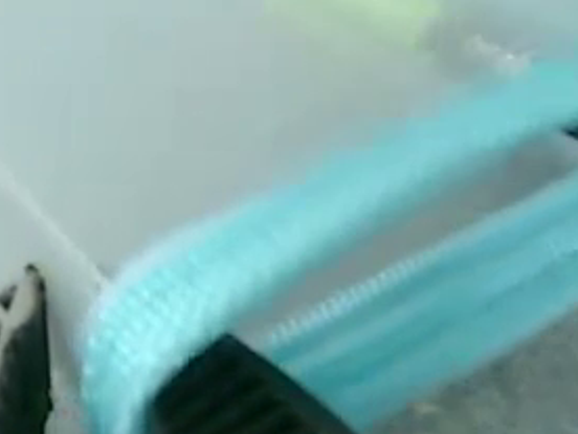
- farther target (the spot at (x=279, y=235), the spot at (x=267, y=133)): spot at (x=267, y=133)
- the pouch at (x=130, y=5) depth (centimetres): 20.9
- the spot at (x=419, y=93) z distance from camera (centimetres): 20.1
- the spot at (x=218, y=145) / the pouch at (x=130, y=5) distance (centimetres): 4.8
- viewer distance to the spot at (x=158, y=196) (centimetres): 17.4
- sensor-to-spot at (x=189, y=256) distance (centimetres): 11.1
- depth reading for the spot at (x=120, y=120) (centimetres): 18.5
